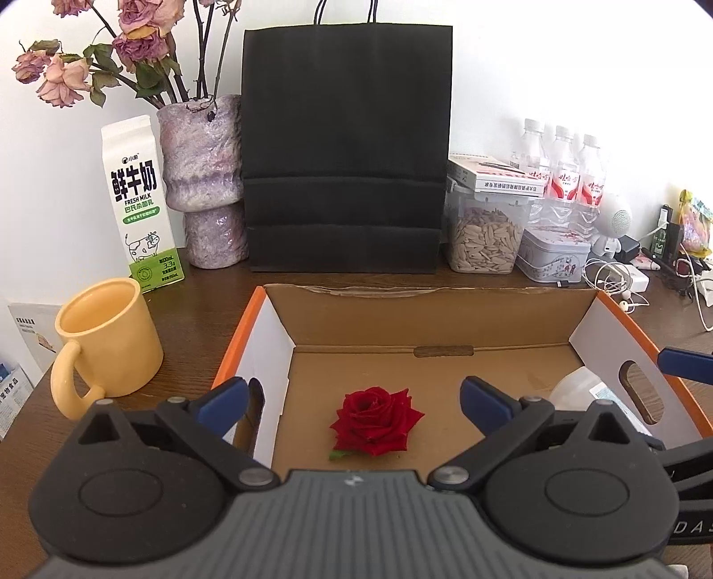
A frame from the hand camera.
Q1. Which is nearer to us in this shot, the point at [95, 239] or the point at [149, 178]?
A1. The point at [149, 178]

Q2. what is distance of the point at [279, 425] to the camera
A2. 23.1 cm

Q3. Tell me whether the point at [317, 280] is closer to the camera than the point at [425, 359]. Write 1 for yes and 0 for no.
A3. 0

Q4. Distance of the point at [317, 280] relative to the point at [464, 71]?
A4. 38.3 cm

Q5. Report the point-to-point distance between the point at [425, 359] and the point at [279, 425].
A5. 14.1 cm

